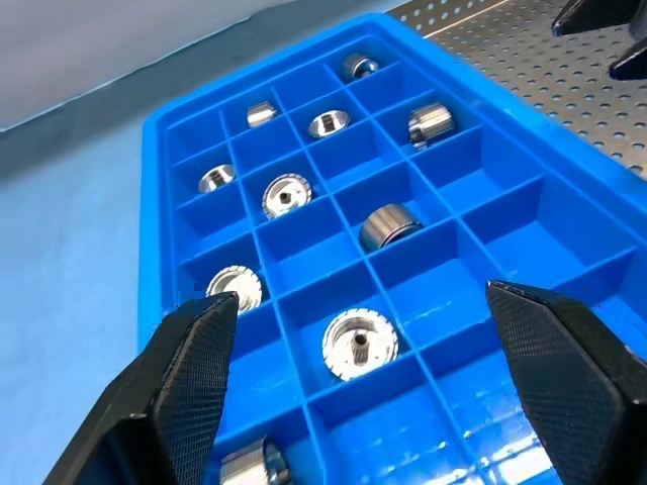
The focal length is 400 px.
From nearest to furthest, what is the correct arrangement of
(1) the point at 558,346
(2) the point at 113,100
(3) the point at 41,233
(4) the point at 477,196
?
(1) the point at 558,346
(4) the point at 477,196
(3) the point at 41,233
(2) the point at 113,100

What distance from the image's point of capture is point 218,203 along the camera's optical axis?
28.0 centimetres

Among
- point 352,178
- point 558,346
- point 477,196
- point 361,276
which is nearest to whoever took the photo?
point 558,346

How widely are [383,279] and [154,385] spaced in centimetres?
16.4

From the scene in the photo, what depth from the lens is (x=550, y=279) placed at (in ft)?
0.655

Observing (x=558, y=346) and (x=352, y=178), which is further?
(x=352, y=178)

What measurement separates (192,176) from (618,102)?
31.1cm

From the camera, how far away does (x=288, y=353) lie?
0.599 ft

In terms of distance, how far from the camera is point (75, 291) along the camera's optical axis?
1.035ft

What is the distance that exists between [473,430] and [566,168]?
12.9cm

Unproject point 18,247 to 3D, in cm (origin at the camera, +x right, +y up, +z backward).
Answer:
(-29.2, -0.1, -37.6)

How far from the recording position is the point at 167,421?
6.4 cm

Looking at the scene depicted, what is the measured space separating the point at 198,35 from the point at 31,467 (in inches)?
21.32

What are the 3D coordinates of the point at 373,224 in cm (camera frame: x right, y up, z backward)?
(2.9, 1.2, -22.3)

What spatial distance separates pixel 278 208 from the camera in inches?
10.37

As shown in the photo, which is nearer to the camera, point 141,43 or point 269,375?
point 269,375

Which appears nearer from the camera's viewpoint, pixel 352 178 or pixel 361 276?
pixel 361 276

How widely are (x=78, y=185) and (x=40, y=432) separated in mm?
264

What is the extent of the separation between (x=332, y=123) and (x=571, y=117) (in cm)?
16.7

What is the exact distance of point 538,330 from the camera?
81mm

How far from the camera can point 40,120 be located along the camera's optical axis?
1.788 ft

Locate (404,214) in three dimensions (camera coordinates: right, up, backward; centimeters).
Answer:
(4.6, 1.7, -22.1)

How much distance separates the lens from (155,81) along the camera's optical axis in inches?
20.58
